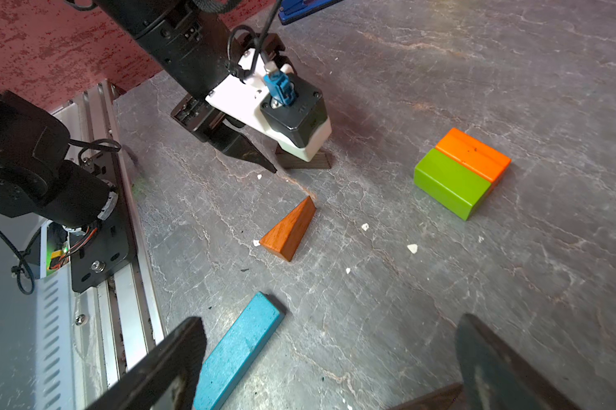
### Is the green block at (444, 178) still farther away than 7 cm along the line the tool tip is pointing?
Yes.

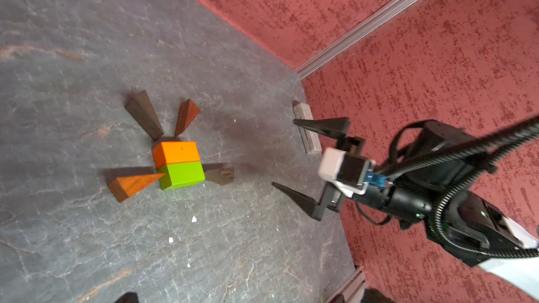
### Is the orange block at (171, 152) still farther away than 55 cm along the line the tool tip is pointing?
No.

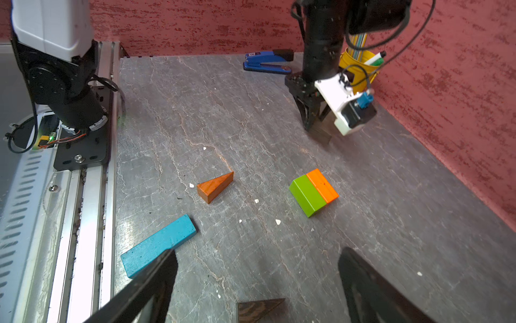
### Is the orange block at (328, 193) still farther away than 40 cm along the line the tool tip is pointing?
No.

